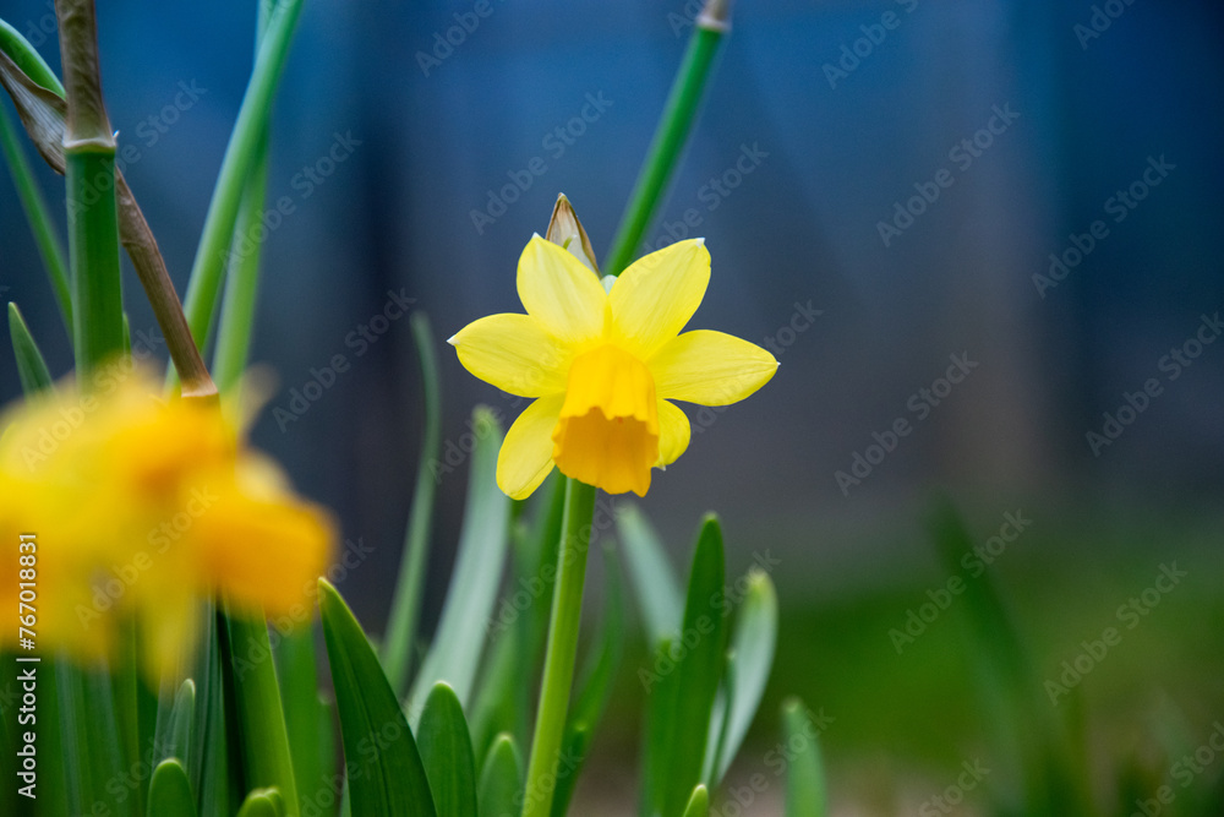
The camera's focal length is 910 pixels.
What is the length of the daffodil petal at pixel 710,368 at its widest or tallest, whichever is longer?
Roughly 2.3 centimeters.

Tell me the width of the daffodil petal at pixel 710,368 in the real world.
Roughly 1.4 centimeters.

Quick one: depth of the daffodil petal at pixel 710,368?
Roughly 16.6 centimeters.

